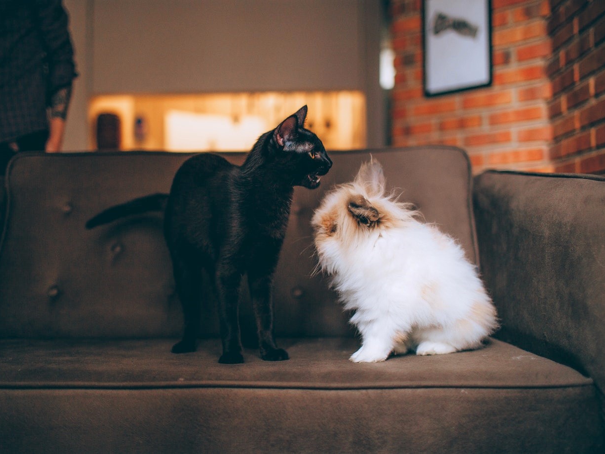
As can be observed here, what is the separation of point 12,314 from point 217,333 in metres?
0.58

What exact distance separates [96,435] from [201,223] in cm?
49

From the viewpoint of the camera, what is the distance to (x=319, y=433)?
0.87m

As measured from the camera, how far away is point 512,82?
2431mm

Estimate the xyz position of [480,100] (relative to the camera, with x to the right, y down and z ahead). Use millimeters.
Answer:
(944, -669, 2563)

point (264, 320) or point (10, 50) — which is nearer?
point (264, 320)

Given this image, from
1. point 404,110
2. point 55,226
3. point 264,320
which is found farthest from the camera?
point 404,110

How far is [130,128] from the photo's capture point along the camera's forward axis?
3796 mm

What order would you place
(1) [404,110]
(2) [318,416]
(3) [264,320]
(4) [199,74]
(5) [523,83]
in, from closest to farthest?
(2) [318,416], (3) [264,320], (5) [523,83], (1) [404,110], (4) [199,74]

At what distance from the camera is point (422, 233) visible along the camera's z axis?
3.83ft

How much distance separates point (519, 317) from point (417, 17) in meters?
2.19

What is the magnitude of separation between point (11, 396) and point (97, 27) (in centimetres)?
330

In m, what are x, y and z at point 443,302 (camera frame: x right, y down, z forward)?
(0.32, 0.17, 1.10)

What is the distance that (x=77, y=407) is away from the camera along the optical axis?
889mm

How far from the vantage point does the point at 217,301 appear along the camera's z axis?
108 cm

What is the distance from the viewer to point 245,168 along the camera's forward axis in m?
1.08

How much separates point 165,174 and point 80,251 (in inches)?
13.1

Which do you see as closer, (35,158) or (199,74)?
(35,158)

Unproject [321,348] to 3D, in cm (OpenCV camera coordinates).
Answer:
(5, 30, 120)

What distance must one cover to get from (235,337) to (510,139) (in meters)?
1.98

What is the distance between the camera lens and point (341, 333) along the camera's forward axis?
136 cm

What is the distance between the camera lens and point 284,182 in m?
1.05

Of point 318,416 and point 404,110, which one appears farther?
point 404,110
